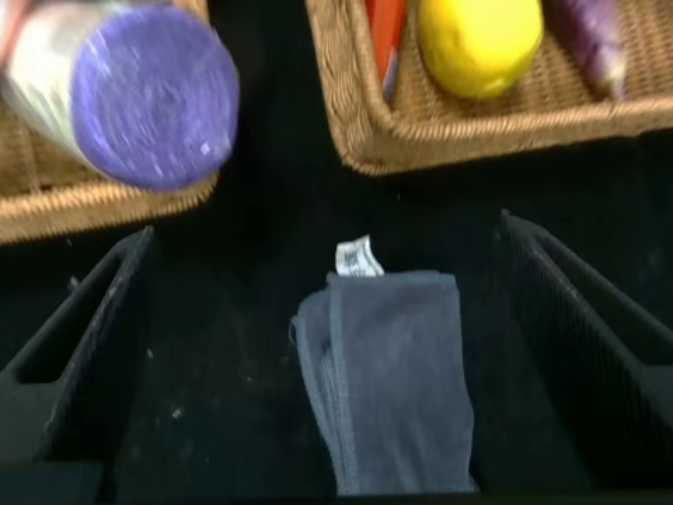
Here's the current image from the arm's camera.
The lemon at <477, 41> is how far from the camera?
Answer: I'd say 25.0 cm.
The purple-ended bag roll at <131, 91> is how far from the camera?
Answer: It's roughly 14.3 cm from the lens.
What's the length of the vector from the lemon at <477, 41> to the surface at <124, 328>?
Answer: approx 23.7 cm
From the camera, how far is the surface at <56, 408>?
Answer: It's 6.5 cm away.
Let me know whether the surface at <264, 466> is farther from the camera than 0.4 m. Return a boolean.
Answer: False
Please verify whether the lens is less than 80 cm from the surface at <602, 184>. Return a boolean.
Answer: True
